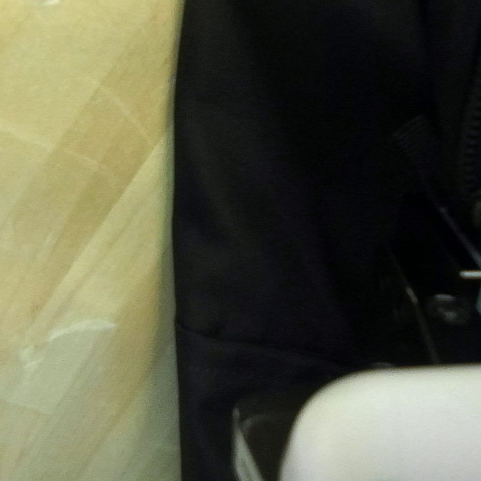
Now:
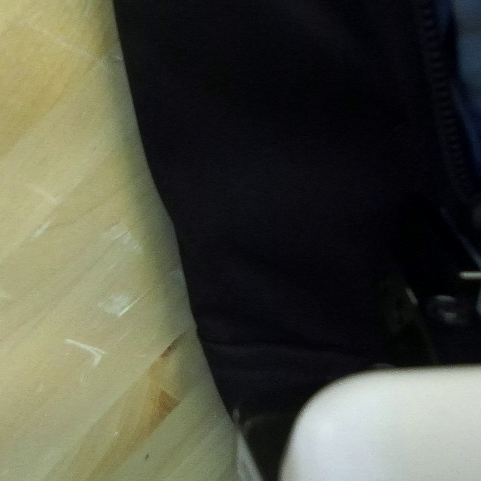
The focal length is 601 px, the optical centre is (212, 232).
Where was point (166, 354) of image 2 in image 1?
hidden
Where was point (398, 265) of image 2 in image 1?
on the gripper
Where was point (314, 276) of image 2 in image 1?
hidden
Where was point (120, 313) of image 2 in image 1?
hidden
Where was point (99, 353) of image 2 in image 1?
hidden
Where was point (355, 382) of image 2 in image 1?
on the gripper
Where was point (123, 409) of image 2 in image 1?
out of view
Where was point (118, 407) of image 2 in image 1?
out of view
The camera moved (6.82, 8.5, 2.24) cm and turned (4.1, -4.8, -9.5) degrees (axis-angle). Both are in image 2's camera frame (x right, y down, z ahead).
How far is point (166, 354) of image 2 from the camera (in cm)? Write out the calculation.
Match in image 1: hidden, so can't triangulate
Depth by eye ≈ 27.5 cm
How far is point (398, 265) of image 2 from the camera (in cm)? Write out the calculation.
Match in image 1: it moves with the camera, so can't triangulate
Depth by eye ≈ 15.1 cm
